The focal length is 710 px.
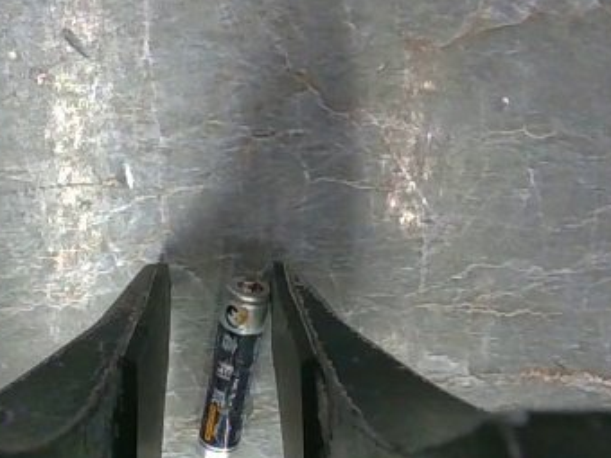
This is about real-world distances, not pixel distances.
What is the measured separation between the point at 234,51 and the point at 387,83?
0.101 ft

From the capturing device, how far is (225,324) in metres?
0.149

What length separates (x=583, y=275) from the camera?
0.154 meters

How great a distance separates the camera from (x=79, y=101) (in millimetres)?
140

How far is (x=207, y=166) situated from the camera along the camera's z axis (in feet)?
0.475

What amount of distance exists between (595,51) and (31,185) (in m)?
0.117

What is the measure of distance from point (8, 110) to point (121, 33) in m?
0.029

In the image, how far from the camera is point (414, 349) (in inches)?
6.26

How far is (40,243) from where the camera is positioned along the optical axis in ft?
0.490

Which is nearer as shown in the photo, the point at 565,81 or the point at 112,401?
the point at 112,401

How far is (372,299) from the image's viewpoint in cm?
15.5

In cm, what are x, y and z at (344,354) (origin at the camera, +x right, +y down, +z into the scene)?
(0.5, 1.7, 9.9)

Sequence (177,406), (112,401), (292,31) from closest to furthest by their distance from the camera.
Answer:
1. (112,401)
2. (292,31)
3. (177,406)

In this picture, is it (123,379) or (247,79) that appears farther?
(247,79)

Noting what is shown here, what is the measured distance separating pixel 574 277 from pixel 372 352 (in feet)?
0.236

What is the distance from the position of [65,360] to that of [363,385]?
40 mm

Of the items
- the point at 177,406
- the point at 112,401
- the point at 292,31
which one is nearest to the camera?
the point at 112,401

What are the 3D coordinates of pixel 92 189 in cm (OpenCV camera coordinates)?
(-4.5, -0.8, 14.6)

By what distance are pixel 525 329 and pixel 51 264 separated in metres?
0.104

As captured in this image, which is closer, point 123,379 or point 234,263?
point 123,379

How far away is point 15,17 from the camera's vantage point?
0.134 m

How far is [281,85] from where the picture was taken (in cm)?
14.0

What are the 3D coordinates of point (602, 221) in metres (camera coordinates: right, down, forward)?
(0.060, -0.002, 0.151)
